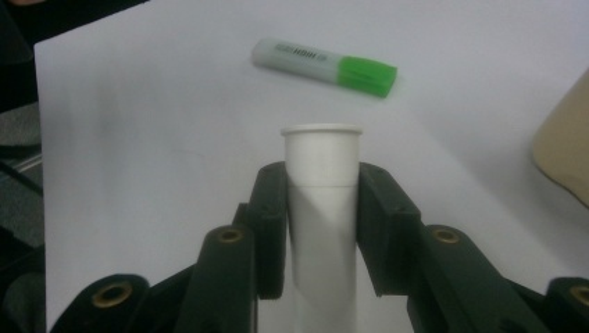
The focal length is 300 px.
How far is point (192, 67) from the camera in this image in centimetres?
27.5

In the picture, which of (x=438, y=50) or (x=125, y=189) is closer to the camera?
(x=125, y=189)

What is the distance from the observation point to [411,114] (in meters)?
0.215

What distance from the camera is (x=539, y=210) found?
0.555 feet

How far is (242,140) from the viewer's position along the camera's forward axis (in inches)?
8.82

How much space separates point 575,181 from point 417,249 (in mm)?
151

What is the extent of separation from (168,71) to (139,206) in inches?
5.27

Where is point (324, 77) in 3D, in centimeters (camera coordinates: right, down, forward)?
(2.4, -7.1, 23.9)

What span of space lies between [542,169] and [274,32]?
0.236m

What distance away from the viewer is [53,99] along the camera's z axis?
10.99 inches

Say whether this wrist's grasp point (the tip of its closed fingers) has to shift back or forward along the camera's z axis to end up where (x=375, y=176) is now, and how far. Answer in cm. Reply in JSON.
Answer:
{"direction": "back", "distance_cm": 2.4}

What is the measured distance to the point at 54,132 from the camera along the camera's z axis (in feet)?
0.841

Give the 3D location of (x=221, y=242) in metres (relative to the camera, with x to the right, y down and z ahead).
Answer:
(-0.016, 0.017, 0.066)

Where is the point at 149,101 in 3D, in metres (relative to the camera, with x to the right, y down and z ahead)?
(-0.125, -0.056, 0.259)

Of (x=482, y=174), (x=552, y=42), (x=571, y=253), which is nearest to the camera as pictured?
(x=571, y=253)

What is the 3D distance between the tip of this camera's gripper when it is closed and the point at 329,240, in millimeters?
32

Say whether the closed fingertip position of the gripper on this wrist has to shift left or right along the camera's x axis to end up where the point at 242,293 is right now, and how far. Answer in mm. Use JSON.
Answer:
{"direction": "left", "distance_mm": 18}

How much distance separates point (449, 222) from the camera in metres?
0.173

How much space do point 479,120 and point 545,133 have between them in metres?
0.043

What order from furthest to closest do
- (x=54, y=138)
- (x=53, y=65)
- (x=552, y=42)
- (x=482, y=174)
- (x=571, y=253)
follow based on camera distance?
(x=53, y=65) → (x=54, y=138) → (x=552, y=42) → (x=482, y=174) → (x=571, y=253)

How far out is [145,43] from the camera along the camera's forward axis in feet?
0.997

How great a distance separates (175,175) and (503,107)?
0.769 ft

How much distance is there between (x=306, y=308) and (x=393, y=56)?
0.223 metres

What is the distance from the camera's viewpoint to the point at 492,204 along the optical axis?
17.4 centimetres

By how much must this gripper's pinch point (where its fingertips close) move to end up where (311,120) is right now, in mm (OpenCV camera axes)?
(4, -41, 112)

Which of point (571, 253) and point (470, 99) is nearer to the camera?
point (571, 253)

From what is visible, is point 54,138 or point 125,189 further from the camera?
point 54,138
